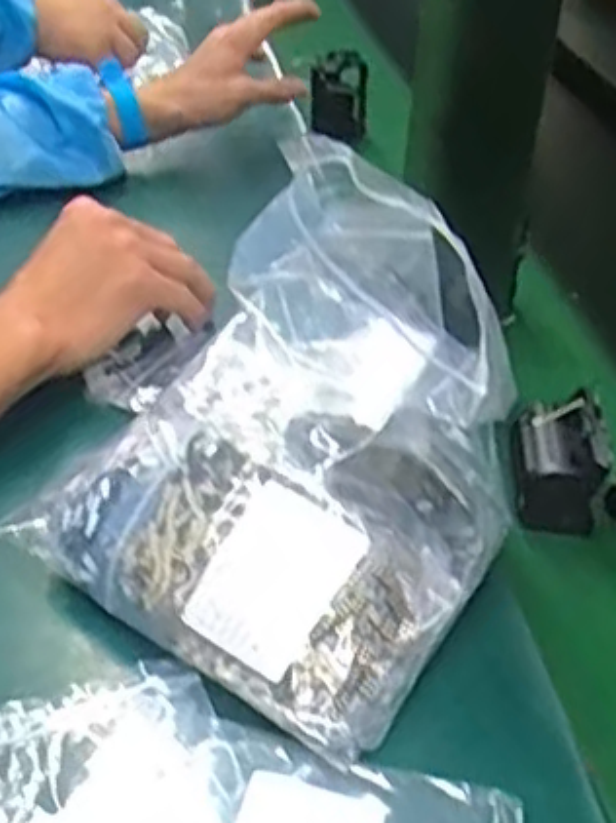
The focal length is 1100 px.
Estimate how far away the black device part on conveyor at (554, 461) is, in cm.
55.6
